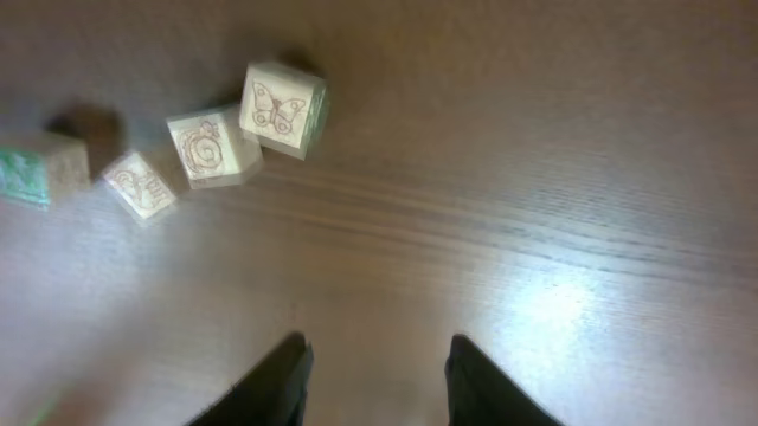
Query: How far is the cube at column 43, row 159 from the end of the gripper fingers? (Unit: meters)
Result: about 0.214 meters
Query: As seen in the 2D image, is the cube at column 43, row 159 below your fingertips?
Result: no
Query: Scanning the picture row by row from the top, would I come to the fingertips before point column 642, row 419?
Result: yes
